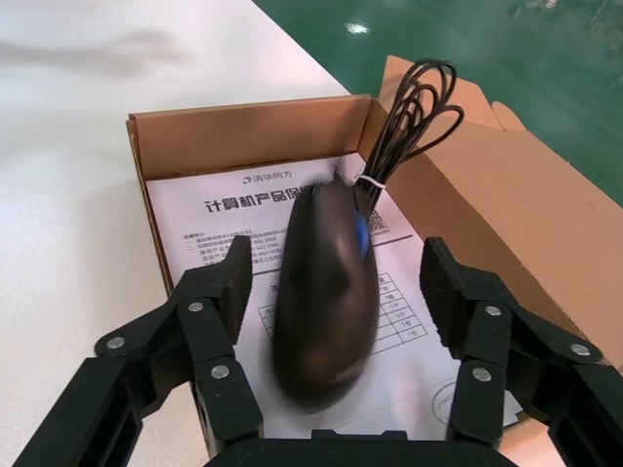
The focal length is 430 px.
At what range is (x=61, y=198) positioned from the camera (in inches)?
10.20

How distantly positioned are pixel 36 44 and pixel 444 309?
0.41 meters

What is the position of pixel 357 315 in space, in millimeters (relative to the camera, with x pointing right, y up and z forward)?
(22, -39, 198)

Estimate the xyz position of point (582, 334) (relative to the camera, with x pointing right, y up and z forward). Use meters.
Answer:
(0.128, -0.047, 0.196)

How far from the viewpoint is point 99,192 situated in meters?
0.27

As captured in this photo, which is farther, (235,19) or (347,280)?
(235,19)

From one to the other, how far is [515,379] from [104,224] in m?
0.23

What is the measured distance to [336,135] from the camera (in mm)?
323

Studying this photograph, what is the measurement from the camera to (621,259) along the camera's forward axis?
0.28 m

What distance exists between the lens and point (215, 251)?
25.2 centimetres

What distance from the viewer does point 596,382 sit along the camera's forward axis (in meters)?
0.09

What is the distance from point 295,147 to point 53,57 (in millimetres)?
227

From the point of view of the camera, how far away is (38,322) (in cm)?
20.3

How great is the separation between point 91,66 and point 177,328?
1.108 ft

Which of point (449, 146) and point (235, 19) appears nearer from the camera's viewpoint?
point (449, 146)

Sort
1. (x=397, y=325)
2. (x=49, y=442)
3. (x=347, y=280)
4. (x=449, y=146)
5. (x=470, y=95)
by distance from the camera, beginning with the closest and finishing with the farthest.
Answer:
(x=49, y=442), (x=347, y=280), (x=397, y=325), (x=449, y=146), (x=470, y=95)

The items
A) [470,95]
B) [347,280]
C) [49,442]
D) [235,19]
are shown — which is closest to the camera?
[49,442]

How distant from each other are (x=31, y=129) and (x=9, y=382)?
0.614ft

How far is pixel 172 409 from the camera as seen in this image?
0.19m

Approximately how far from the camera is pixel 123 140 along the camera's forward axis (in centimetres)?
30.8

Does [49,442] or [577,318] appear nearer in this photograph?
[49,442]

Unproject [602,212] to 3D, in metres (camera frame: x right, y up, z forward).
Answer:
(0.231, 0.017, 0.333)

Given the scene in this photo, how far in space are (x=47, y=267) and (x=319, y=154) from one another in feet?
0.64
